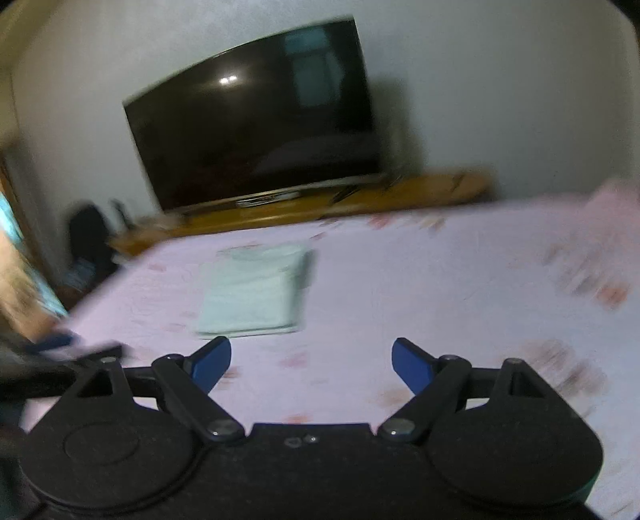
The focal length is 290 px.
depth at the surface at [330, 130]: 110.8 centimeters.
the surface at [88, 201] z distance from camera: 192.8 centimeters.
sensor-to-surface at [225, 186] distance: 134.7 centimeters.
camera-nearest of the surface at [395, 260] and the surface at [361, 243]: The surface at [395, 260].
